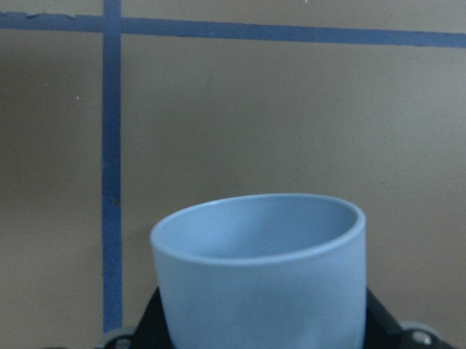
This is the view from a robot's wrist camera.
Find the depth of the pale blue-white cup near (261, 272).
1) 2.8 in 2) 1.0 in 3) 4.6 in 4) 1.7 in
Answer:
3
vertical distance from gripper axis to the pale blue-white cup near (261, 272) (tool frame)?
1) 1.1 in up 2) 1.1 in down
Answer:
1
